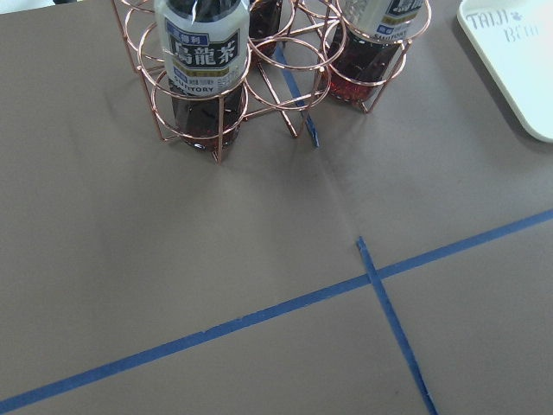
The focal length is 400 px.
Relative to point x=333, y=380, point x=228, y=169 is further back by 2.3in.
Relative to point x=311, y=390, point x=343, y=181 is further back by 2.8in.
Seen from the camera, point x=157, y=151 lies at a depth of 15.9in.
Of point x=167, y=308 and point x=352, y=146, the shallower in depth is point x=167, y=308.
